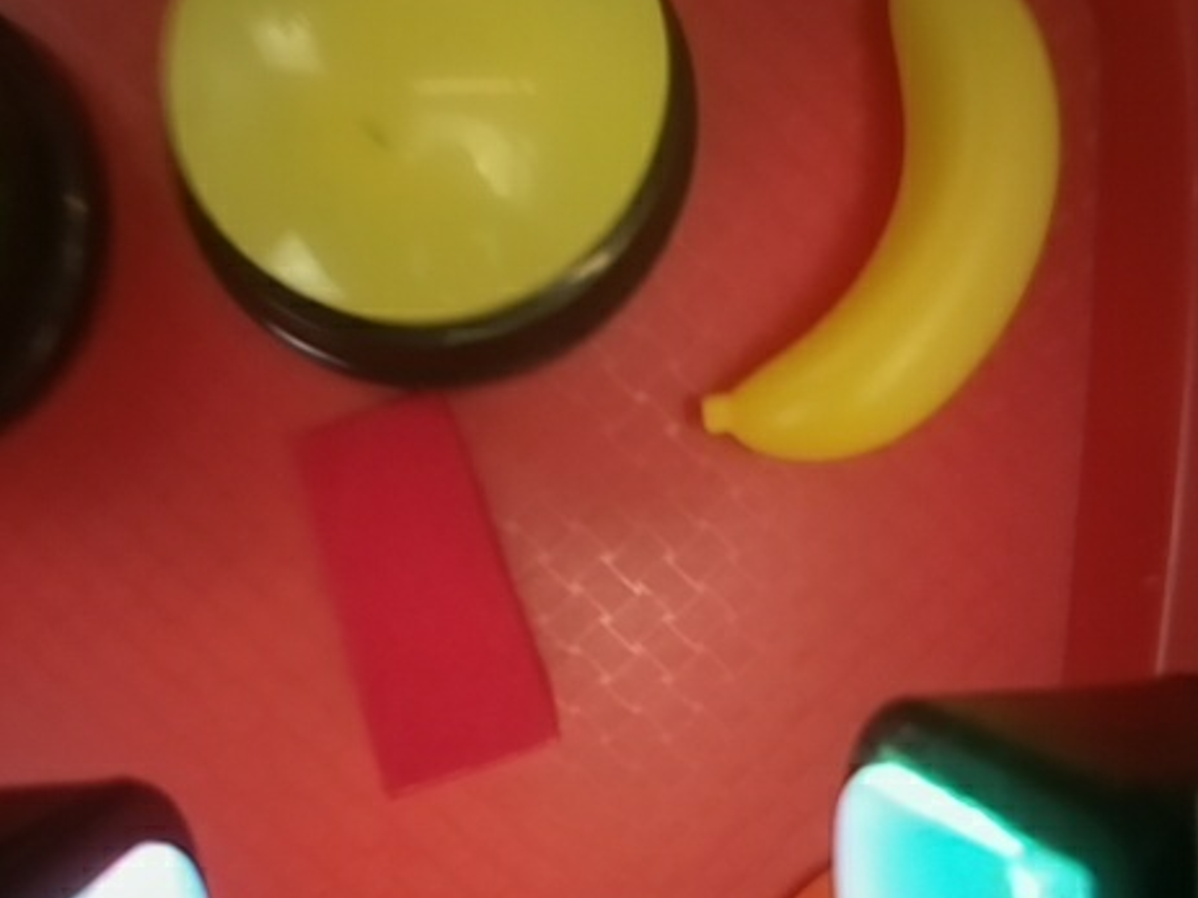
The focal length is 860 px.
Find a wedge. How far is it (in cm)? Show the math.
Pixel: (428, 588)
Edges: (371, 409), (476, 766)
Span in the image = √((476 - 371)² + (766 - 409)²) = 372 px
Physical span ≈ 6.5 cm
Distance from the camera = focal length · physical span / span in the image = 860 · 6.5 / 372 = 15.0 cm
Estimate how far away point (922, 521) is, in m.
0.165
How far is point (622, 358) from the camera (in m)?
0.157
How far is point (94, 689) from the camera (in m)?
0.160
